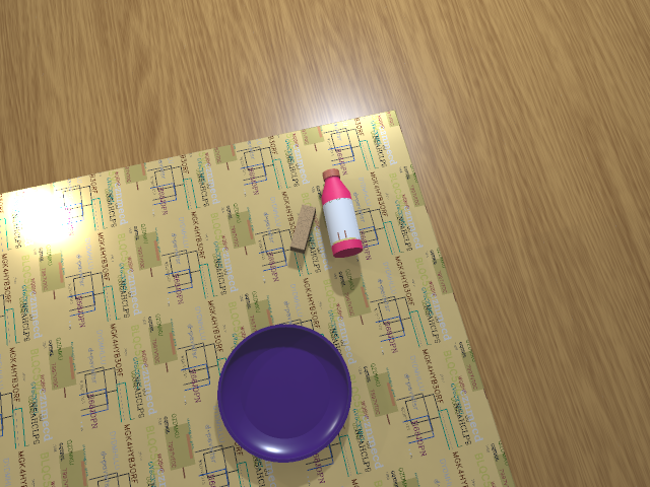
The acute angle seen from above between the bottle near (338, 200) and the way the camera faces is 14°.
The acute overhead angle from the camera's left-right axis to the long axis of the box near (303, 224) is 76°.
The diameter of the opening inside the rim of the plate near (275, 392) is 19.9 centimetres.
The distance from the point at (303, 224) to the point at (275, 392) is 27.9 centimetres.
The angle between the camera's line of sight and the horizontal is 73°.
